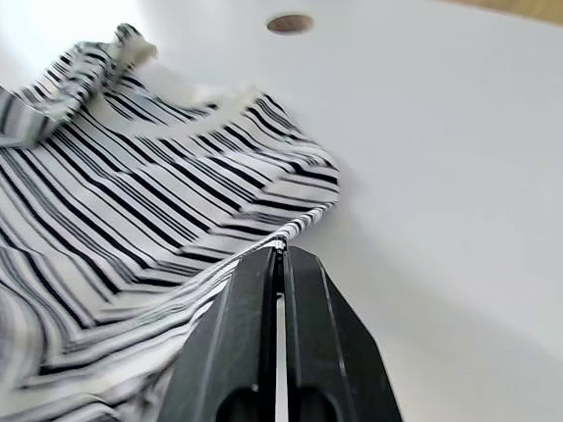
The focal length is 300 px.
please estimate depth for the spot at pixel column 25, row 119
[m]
0.215
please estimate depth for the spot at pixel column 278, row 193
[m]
0.160
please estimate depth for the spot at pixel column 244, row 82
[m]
0.260
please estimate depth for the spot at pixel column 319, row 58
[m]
0.275
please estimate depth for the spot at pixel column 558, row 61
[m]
0.247
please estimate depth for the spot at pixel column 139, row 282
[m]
0.139
